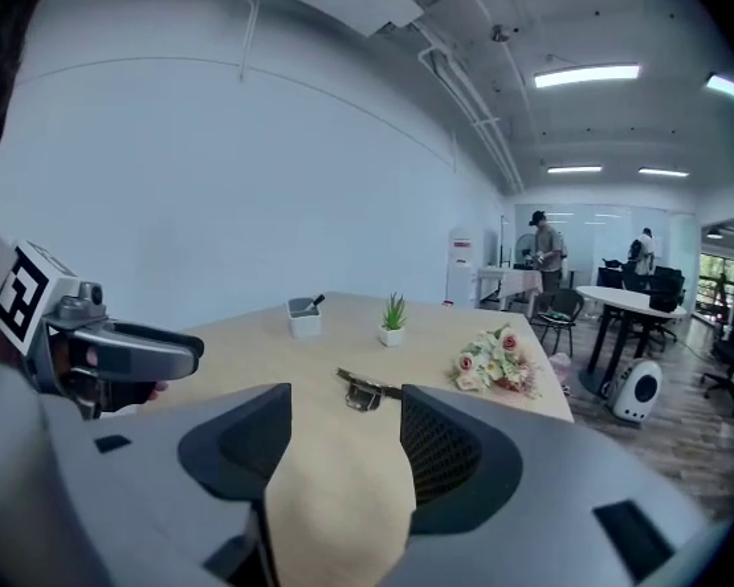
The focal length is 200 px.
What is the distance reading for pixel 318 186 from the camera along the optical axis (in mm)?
1139

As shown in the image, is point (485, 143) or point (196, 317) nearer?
point (196, 317)

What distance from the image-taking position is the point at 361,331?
604 millimetres

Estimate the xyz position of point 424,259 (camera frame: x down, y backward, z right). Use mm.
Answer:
(-369, -2120, 626)

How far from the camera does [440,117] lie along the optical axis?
7.185ft

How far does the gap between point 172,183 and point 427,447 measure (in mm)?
1202

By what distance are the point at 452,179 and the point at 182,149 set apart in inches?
116.80

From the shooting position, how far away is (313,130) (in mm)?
1044

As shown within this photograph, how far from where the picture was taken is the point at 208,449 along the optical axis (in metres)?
0.035

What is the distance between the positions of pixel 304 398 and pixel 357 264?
120.5 centimetres

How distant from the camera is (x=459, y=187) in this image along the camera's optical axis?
266.5 cm

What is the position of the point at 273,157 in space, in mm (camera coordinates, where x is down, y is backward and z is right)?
(-772, -911, -511)

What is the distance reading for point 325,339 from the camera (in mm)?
544

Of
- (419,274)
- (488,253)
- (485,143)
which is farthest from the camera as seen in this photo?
(488,253)

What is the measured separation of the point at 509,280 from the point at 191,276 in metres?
3.570

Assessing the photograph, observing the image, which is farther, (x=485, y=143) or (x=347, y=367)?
(x=485, y=143)

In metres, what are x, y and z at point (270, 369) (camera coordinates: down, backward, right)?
(0.166, -0.388, -0.205)

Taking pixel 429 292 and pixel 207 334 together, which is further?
pixel 429 292

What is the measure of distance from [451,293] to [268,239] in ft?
7.672

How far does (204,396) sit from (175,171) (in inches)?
40.17

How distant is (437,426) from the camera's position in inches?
2.78

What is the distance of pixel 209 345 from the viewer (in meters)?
0.460

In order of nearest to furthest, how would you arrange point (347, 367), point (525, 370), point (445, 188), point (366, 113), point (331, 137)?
1. point (525, 370)
2. point (347, 367)
3. point (331, 137)
4. point (366, 113)
5. point (445, 188)
